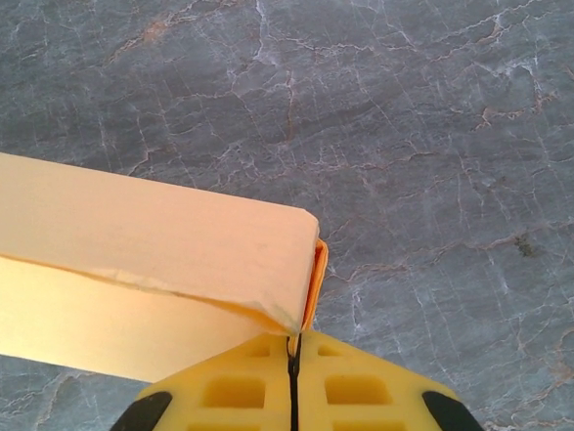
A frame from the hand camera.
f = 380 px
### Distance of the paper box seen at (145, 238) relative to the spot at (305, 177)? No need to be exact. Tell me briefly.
Around 13 centimeters, point to point.

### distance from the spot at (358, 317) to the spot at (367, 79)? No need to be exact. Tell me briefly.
About 13 centimeters, straight-line.

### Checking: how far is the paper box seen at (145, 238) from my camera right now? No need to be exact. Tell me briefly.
The depth is 9 centimeters.

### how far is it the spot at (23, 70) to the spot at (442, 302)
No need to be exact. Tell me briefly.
It's about 27 centimeters.

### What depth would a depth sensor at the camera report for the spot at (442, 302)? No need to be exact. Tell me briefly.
I'd estimate 20 centimeters.

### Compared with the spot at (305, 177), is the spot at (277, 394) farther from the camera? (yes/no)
No.

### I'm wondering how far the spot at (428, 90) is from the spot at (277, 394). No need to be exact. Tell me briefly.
Just about 19 centimeters.

